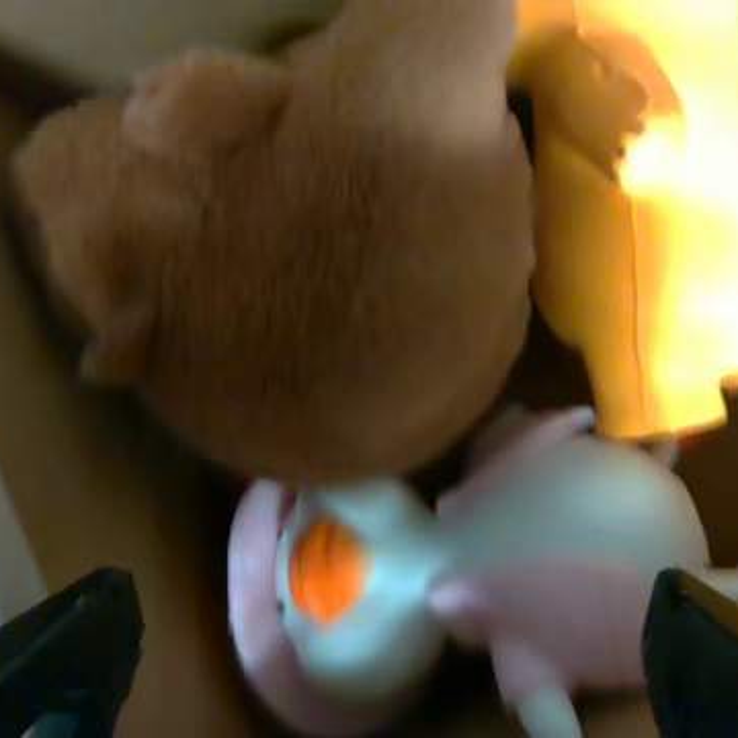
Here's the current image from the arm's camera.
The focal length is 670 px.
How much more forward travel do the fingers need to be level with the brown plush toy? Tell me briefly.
Roughly 0.041 metres.
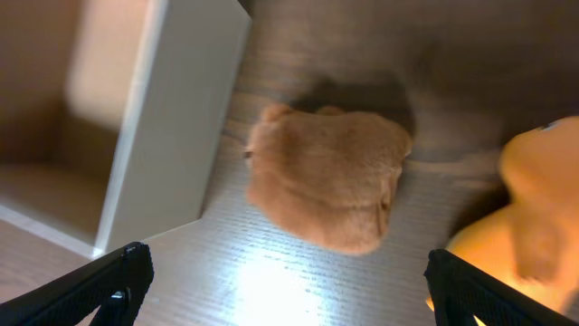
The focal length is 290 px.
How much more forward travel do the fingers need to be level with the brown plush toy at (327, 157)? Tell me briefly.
Roughly 0.072 metres.
